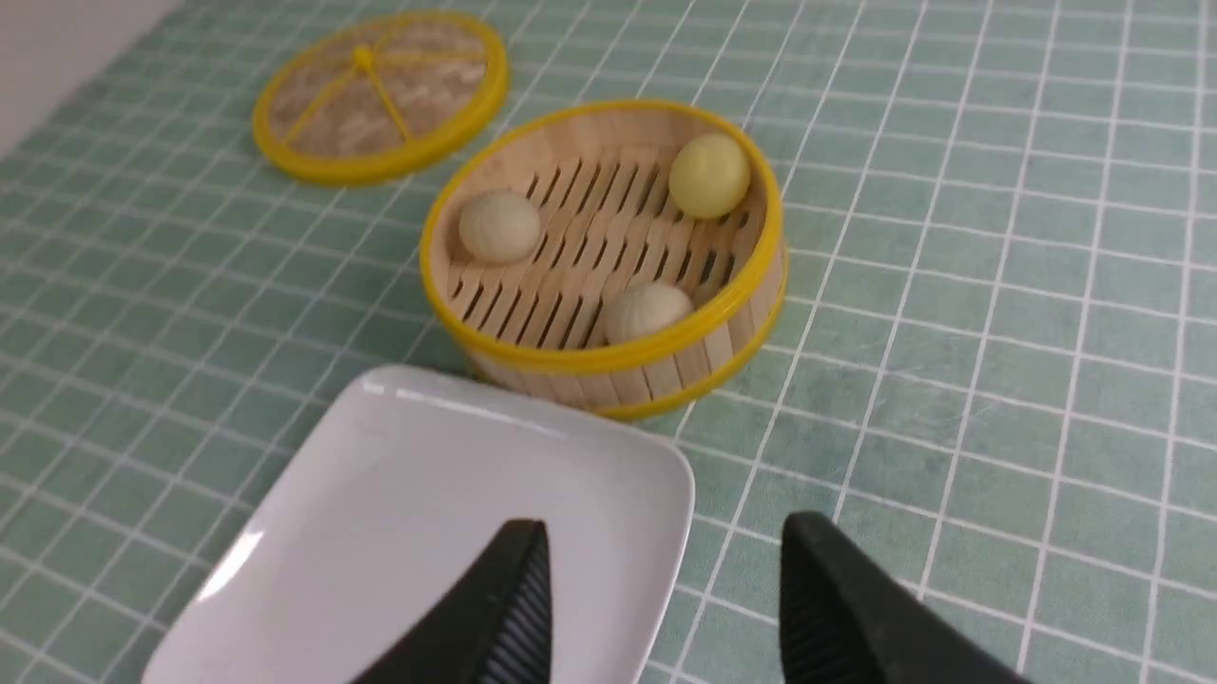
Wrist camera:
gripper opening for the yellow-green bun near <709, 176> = 5.3 centimetres
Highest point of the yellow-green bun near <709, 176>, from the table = 6.9 centimetres
